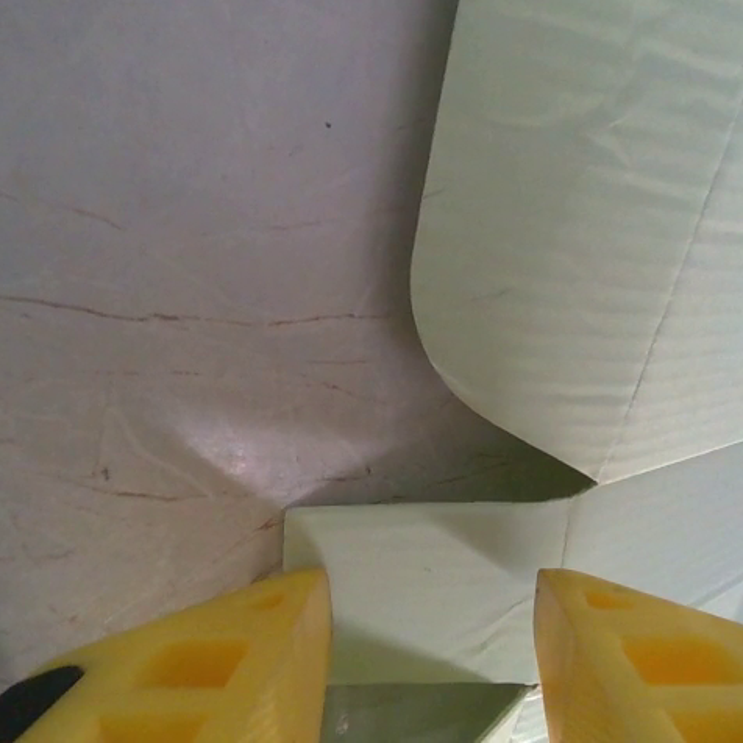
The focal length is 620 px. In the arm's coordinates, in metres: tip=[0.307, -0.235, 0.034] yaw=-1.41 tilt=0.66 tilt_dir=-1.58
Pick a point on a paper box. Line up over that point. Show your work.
Paper box: at (671, 228)
Where the gripper would land: (411, 578)
Gap right in the picture ≈ 0.051 m
Gap up in the picture ≈ 0.046 m
Picture right, in the arm's axes = (cos(yaw), sin(yaw)) = (cos(-1.41), sin(-1.41)) = (0.160, -0.987)
Picture up, in the arm's axes = (-sin(yaw), cos(yaw)) = (0.987, 0.160)
Move = gap right × picture right + gap up × picture up = 0.051 × (0.160, -0.987) + 0.046 × (0.987, 0.160) = (0.054, -0.043) m
Goal = tip + move = (0.307, -0.235) + (0.054, -0.043) = (0.361, -0.278) m
Distance to move = √(0.054² + (-0.043)²) = 0.069 m
Lined up before the move (within 0.02 m)? 0.069 ≥ 0.02, so no
